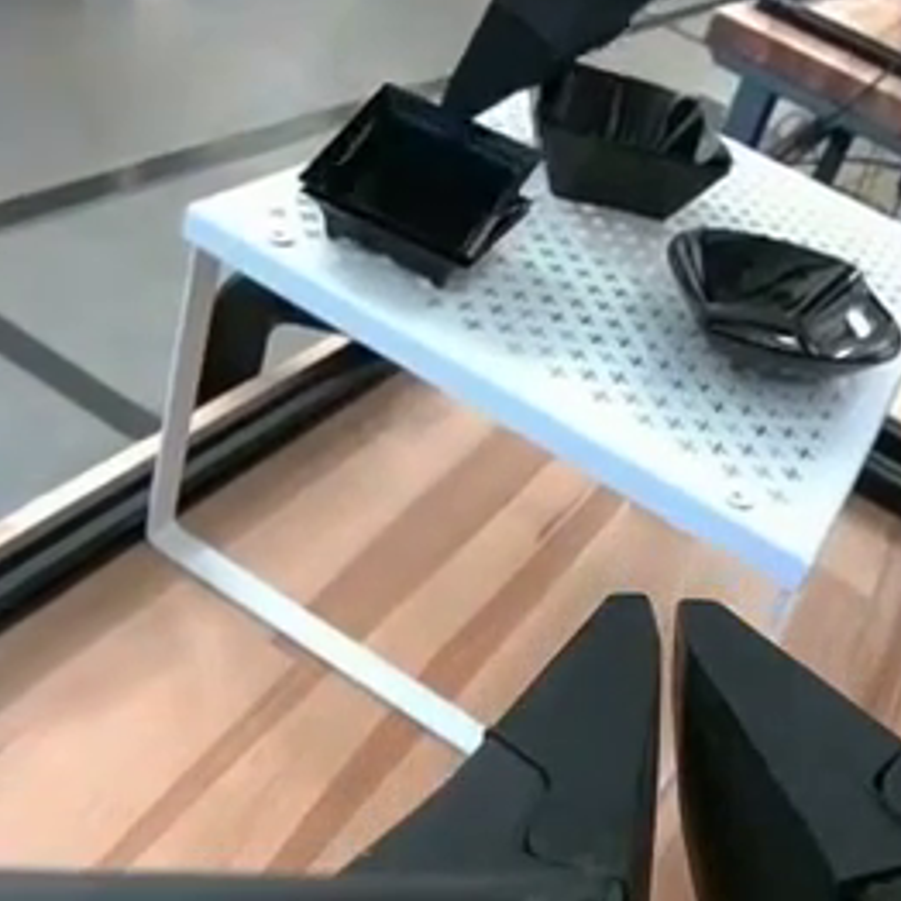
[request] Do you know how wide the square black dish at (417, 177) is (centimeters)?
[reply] 6.7cm
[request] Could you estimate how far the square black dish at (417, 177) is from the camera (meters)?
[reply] 0.391m
